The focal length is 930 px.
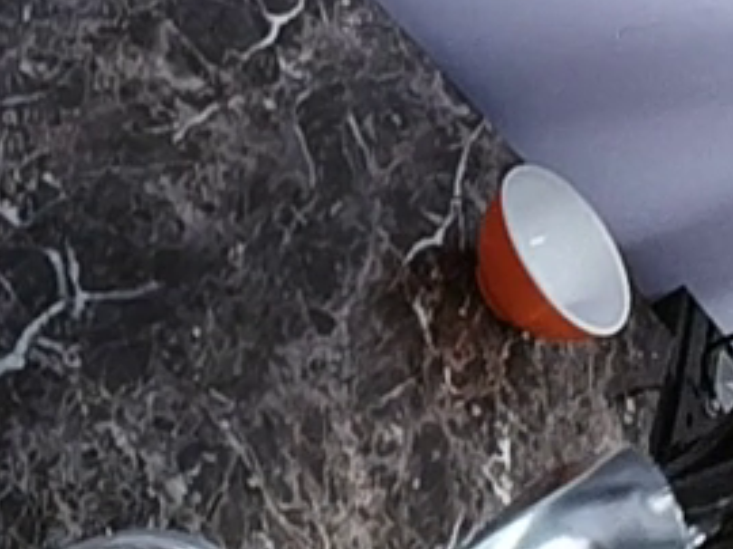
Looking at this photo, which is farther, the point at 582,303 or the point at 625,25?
the point at 625,25

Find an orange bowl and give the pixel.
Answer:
[552,256]

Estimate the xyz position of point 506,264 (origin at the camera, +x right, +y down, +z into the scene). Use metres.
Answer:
(0.081, -0.005, 0.536)

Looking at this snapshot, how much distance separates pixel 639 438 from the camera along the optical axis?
624mm

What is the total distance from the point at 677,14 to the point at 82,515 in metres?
0.564

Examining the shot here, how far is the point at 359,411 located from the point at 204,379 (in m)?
0.089

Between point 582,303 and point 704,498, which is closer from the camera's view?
point 704,498

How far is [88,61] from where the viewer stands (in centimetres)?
45.3

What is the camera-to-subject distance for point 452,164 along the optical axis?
63.2 centimetres

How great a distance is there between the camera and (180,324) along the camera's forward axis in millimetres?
412

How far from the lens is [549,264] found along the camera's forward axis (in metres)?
0.596

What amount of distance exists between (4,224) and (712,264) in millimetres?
598

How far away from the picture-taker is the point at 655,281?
795mm

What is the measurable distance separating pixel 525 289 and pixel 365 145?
0.448ft

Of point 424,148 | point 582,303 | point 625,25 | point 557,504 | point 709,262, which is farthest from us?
point 709,262

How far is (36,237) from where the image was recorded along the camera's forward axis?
382 millimetres

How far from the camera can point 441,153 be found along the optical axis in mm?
633

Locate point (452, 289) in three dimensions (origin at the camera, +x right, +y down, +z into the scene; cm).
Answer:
(5.2, 0.9, 56.3)
